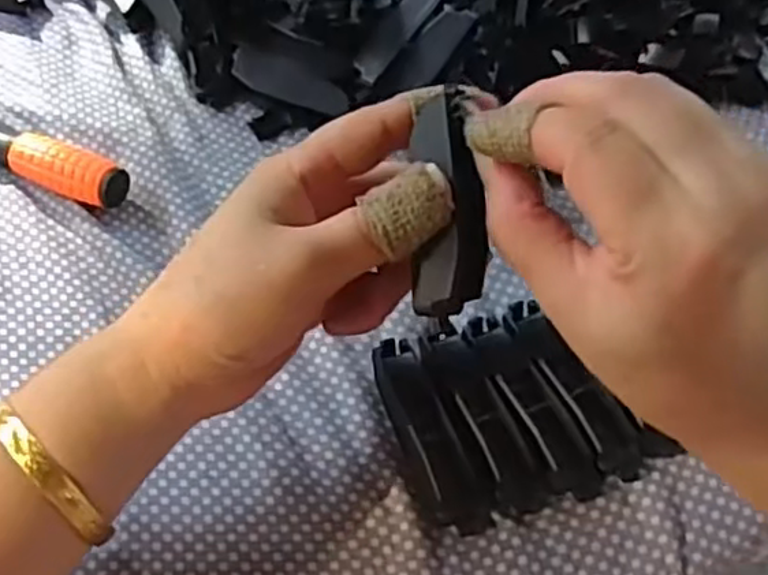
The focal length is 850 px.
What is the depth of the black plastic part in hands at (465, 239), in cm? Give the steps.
Edges: (446, 87), (452, 316)
Physical size ~ 7.1 cm
Apparent size = sqrt((452 - 446)**2 + (316 - 87)**2) = 229 px
Depth = focal length * physical size / apparent size = 850 * 7.1 / 229 = 26.4 cm
